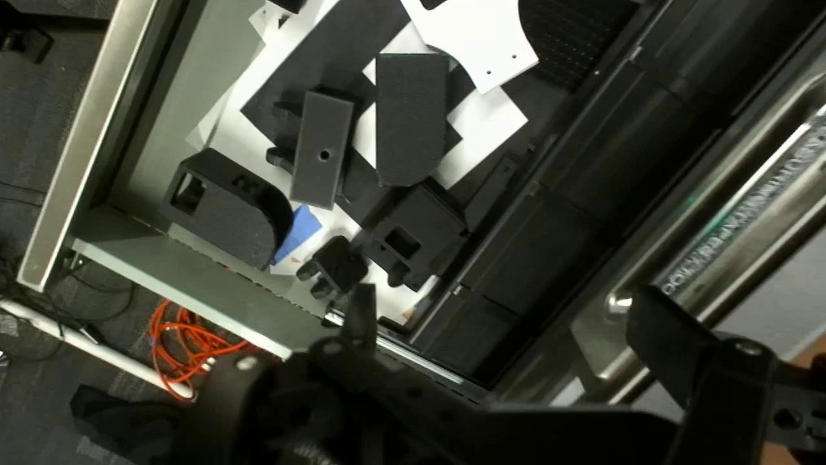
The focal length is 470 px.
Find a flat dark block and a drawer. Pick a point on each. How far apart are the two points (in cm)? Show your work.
Flat dark block: at (319, 139), depth: about 30.8 cm
Drawer: at (181, 271), depth: about 35.1 cm
Difference across the image: about 14.3 cm
Depth difference = 35.1 - 30.8 = 4.3 cm
Straight-line distance = sqrt(difference across the image^2 + depth difference^2) = sqrt(14.3^2 + 4.3^2) = 14.9 cm
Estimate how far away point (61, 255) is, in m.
0.317
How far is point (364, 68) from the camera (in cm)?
32.4
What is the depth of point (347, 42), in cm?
31.8
